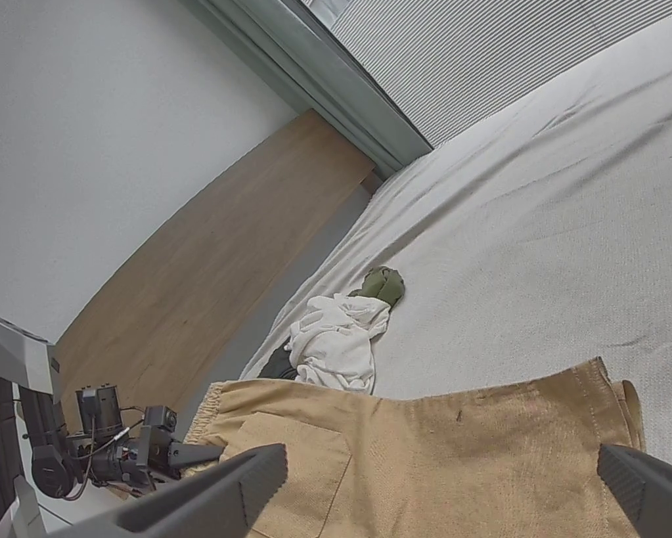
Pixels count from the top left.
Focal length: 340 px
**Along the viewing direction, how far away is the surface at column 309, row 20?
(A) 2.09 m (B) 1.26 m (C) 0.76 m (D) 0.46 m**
(B)

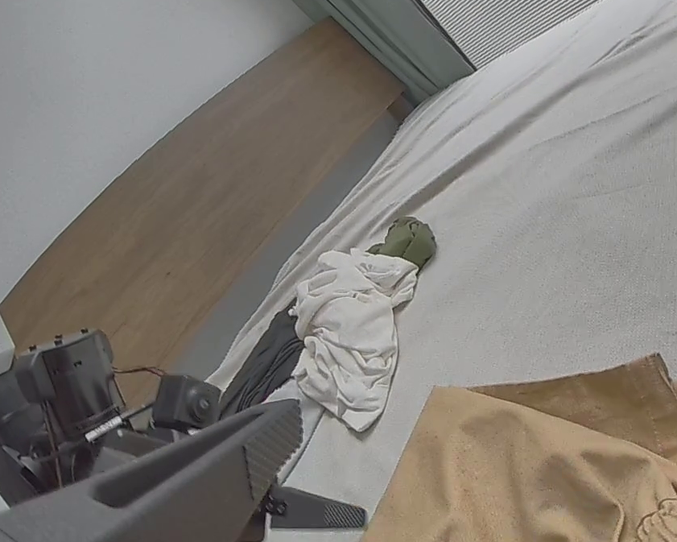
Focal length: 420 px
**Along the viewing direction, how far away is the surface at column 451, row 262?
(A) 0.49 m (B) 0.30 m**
(A)

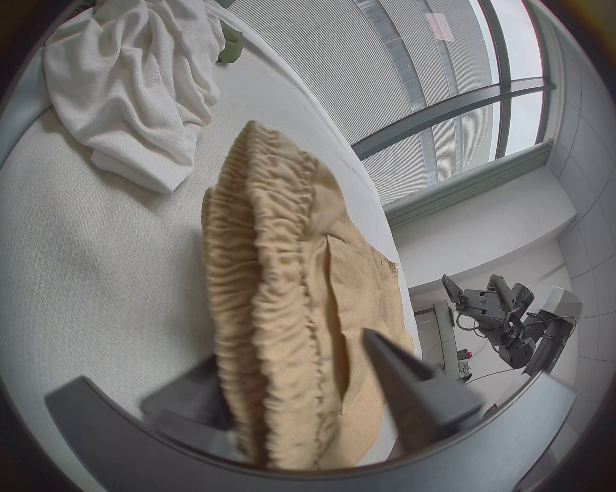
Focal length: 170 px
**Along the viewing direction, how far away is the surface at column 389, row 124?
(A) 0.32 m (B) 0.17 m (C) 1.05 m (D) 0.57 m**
(C)

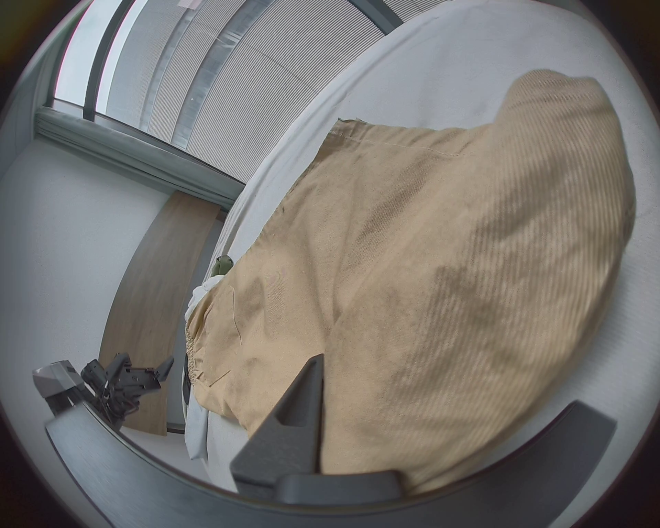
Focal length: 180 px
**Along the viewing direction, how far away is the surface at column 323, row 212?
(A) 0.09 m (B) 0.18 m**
(B)

